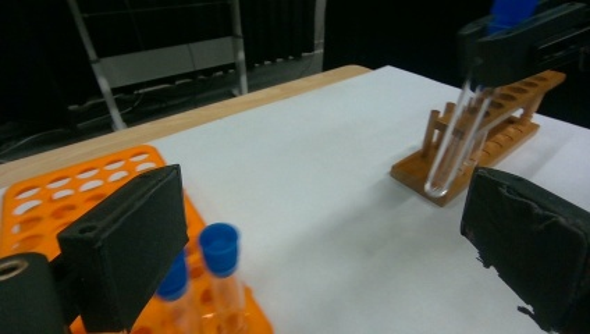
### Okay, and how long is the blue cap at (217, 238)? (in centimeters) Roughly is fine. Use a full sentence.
The span of the blue cap at (217, 238) along its longest direction is 2cm.

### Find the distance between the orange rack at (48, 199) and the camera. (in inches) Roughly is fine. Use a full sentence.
The distance between the lens and the orange rack at (48, 199) is 10in.

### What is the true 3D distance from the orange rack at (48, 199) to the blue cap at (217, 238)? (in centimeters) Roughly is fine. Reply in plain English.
Straight-line distance, the orange rack at (48, 199) to the blue cap at (217, 238): 21cm.

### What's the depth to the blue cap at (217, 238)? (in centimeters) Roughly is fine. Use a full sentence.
Seen from the camera, the blue cap at (217, 238) lies at a depth of 12cm.

